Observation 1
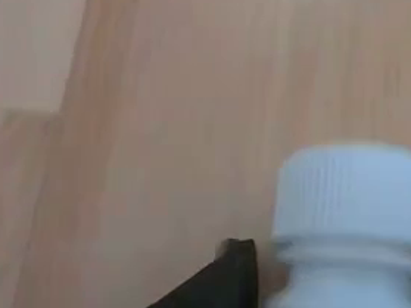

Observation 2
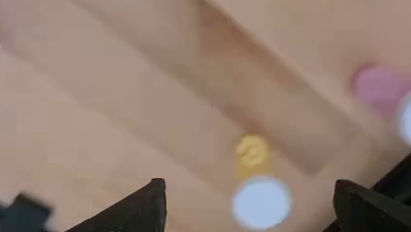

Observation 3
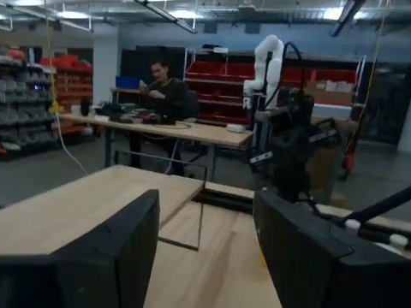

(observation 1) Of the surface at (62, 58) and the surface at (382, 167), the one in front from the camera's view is the surface at (382, 167).
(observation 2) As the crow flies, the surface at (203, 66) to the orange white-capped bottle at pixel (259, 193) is 8.2 cm.
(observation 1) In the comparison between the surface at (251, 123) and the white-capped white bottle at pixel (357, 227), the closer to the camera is the white-capped white bottle at pixel (357, 227).
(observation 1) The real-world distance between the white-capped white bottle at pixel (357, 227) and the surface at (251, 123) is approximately 5.2 cm.
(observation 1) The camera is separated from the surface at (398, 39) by 12.4 cm.
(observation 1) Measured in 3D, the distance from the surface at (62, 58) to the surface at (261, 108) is 5.5 cm.
